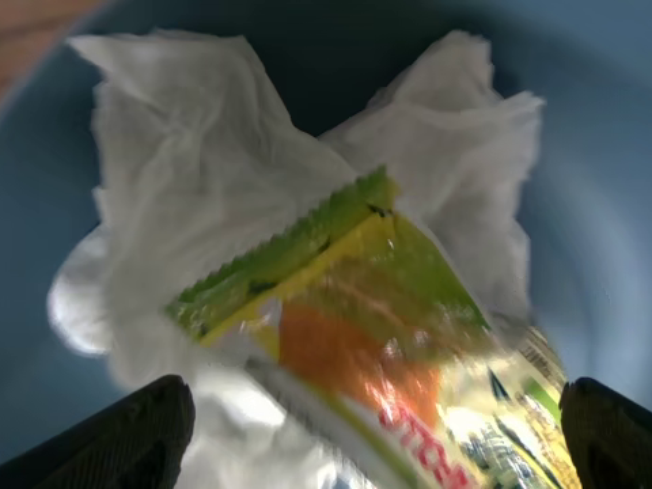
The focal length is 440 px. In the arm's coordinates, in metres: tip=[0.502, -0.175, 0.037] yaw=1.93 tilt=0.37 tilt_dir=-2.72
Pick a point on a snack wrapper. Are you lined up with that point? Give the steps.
Snack wrapper: pixel (341, 311)
Where the gripper would land: (373, 395)
Offset right in the image ≈ -0.007 m
Offset up in the image ≈ 0.020 m
Image right, in the arm's axes = (cos(yaw), sin(yaw)) = (cos(1.93), sin(1.93)) = (-0.352, 0.936)
Image up, in the arm's axes = (-sin(yaw), cos(yaw)) = (-0.936, -0.352)
Move = offset right × image right + offset up × image up = -0.007 × (-0.352, 0.936) + 0.020 × (-0.936, -0.352) = (-0.016, -0.014) m
Target = tip + move = (0.502, -0.175) + (-0.016, -0.014) = (0.486, -0.189) m
Distance to move = √((-0.016)² + (-0.014)²) = 0.021 m
Lined up (within 0.02 m)? 0.021 ≥ 0.02, so no
